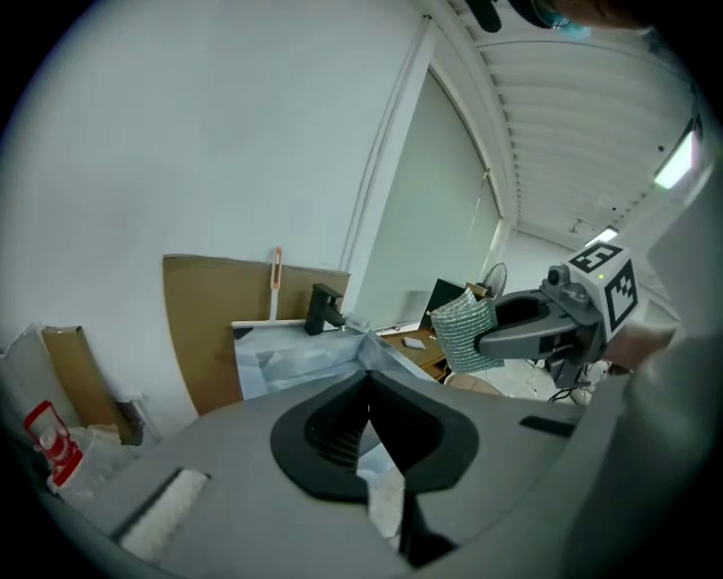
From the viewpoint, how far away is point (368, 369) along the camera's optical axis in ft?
2.109

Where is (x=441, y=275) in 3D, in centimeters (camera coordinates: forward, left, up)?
(175.6, -84.3, 14.6)

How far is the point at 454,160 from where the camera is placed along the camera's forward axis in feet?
3.843

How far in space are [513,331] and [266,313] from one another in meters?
0.604

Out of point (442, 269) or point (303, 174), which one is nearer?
point (303, 174)

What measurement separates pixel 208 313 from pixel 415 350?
3.153ft

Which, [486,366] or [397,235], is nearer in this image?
[486,366]

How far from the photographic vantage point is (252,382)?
12.06 inches

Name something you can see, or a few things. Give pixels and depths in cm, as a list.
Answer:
- scrubber (462, 329): 14.9 cm

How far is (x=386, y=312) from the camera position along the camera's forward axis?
1.347 metres

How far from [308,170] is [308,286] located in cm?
38.7

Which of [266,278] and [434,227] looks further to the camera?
[434,227]

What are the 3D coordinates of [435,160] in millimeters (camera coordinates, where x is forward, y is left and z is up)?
(1030, -531, 953)

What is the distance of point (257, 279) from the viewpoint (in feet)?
1.524

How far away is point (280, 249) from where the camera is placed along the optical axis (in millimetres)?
485

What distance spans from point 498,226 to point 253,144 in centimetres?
427.2

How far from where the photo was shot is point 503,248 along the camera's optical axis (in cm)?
338.8

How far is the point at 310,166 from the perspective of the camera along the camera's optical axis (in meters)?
0.456
